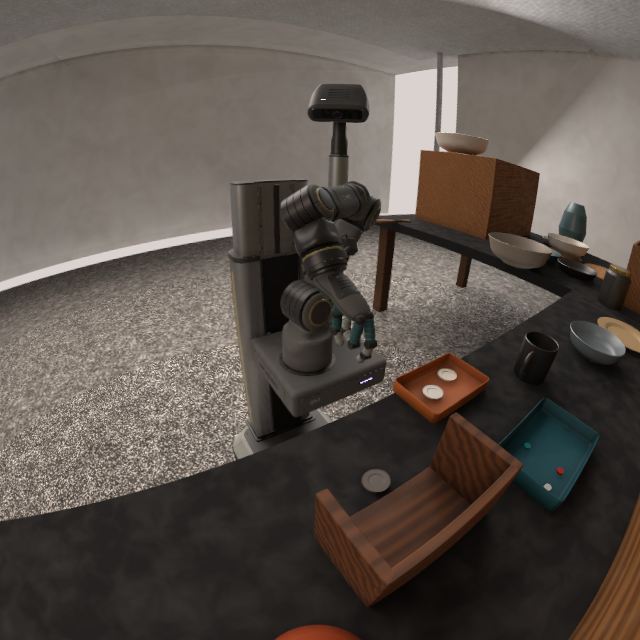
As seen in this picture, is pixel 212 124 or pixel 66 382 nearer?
pixel 66 382

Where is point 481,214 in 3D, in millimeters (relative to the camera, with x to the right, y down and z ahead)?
(1067, -697, 1844)

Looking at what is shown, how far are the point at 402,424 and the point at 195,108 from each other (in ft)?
18.363

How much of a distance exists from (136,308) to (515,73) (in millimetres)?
5850

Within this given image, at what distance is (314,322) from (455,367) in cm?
33.8

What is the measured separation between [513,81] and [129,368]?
5.854 meters

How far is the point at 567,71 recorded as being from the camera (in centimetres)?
242.8

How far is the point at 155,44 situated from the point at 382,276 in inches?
200.02

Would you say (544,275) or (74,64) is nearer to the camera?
(544,275)

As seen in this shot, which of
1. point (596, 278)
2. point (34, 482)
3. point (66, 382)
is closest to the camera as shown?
point (34, 482)

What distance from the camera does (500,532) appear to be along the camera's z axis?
32.5cm

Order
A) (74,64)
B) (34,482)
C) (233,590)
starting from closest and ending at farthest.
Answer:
(233,590), (34,482), (74,64)

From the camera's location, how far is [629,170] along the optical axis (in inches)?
90.43

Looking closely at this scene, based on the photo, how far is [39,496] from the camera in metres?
0.913

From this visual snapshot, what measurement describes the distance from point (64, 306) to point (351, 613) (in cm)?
366.7

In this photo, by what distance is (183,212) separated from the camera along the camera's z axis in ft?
16.026

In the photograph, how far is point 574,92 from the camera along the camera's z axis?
2.503 meters

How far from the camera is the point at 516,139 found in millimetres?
3585

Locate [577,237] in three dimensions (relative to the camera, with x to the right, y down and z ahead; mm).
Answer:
(2059, -660, 1908)

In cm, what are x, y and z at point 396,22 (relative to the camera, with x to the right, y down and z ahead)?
(104.6, -406.9, 292.2)

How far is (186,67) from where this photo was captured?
371.6 cm

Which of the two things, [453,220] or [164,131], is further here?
[164,131]

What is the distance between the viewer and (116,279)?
3.266 meters
